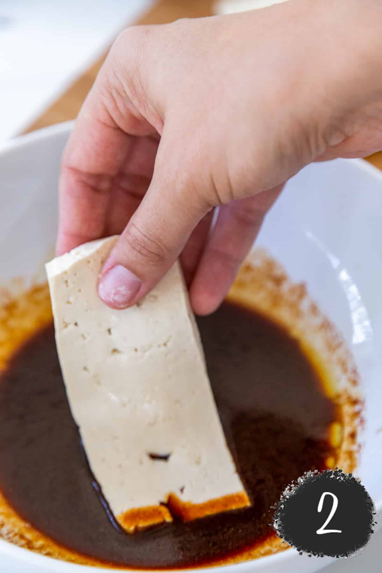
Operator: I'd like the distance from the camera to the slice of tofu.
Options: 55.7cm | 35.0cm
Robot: 35.0cm
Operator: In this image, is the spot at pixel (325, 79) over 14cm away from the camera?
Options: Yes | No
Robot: Yes
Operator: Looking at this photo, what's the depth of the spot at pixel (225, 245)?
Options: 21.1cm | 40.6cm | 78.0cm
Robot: 40.6cm
